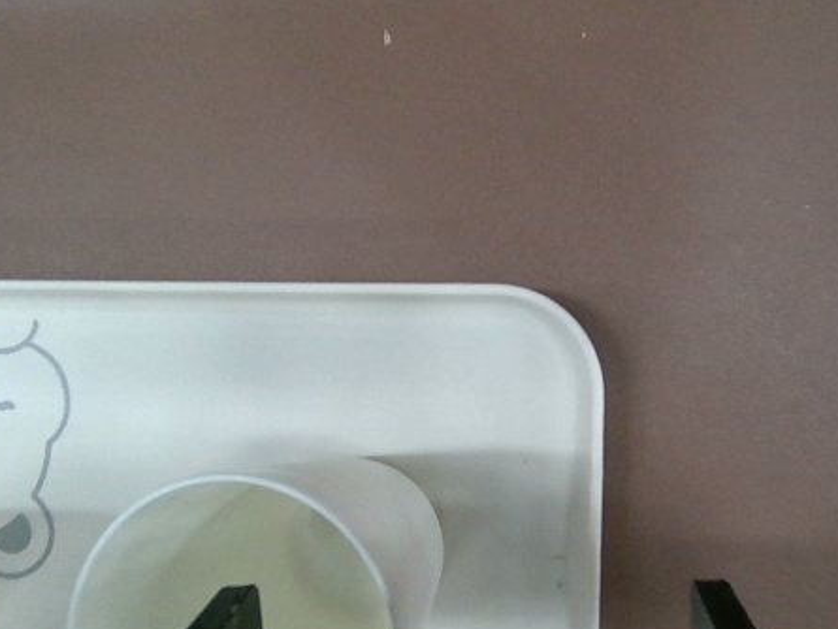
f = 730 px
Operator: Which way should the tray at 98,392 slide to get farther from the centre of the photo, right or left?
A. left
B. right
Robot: A
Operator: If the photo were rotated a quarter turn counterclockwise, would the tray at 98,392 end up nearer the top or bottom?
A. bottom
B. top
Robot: A
